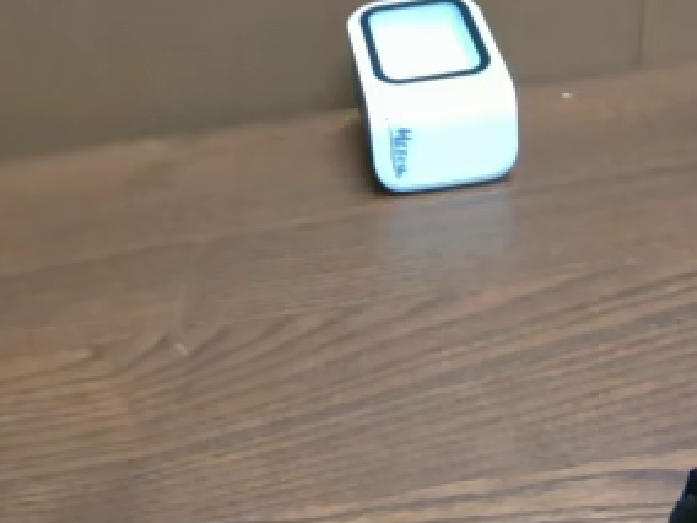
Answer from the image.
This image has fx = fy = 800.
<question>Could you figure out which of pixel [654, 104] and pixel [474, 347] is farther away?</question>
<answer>pixel [654, 104]</answer>
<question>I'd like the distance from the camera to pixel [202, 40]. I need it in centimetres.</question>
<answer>58.9 cm</answer>
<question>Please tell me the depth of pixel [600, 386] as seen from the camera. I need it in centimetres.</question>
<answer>34.2 cm</answer>
